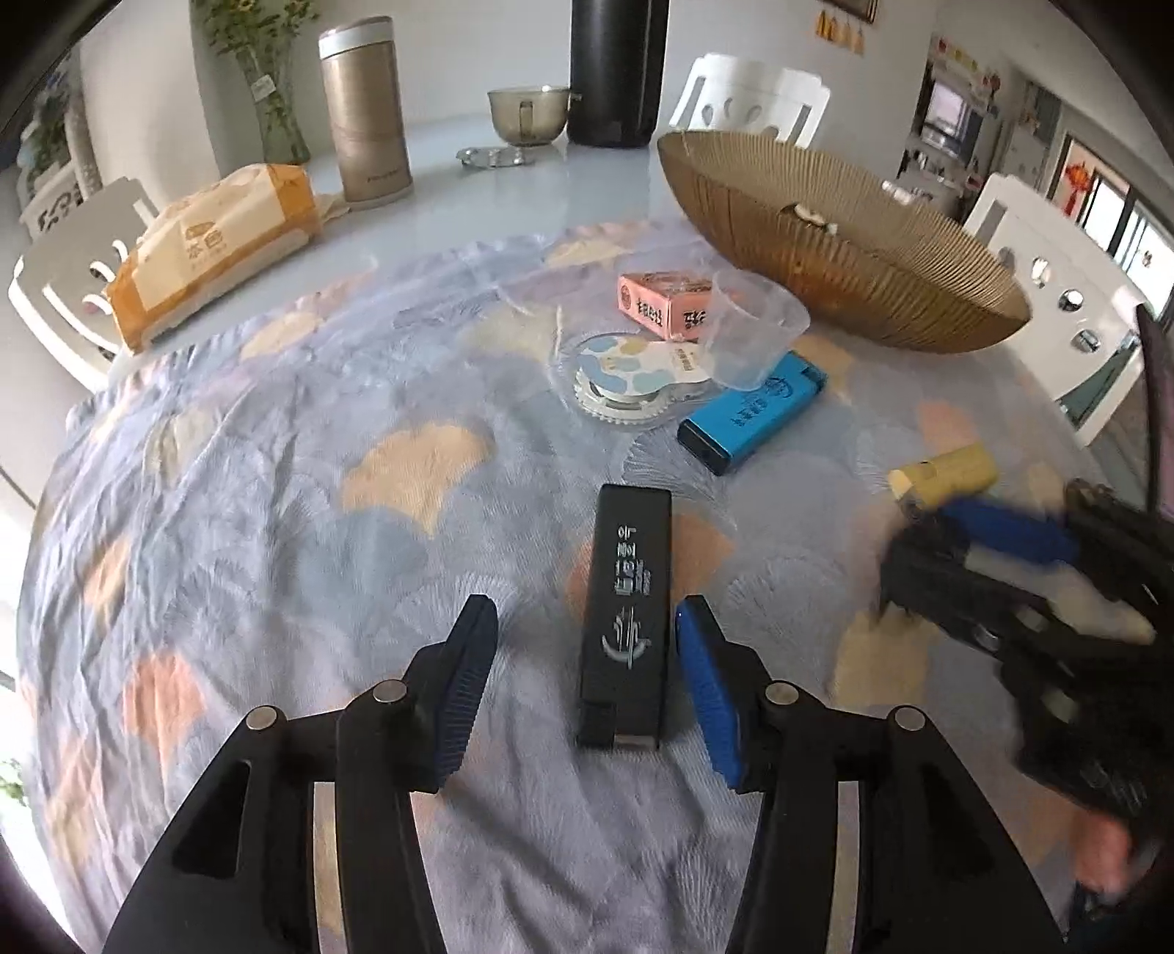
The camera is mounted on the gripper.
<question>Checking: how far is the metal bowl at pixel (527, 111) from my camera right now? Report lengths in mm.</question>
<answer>It's 391 mm away.</answer>
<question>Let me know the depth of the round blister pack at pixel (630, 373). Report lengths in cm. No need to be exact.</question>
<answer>Estimated at 17 cm.</answer>
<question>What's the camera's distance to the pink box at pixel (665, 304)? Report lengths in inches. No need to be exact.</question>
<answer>Around 7 in.</answer>
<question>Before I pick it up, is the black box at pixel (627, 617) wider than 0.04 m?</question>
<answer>No.</answer>
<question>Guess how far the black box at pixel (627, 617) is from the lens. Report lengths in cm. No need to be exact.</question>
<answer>12 cm, roughly.</answer>
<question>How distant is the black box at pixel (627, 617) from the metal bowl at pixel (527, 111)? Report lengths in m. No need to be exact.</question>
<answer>About 0.56 m apart.</answer>
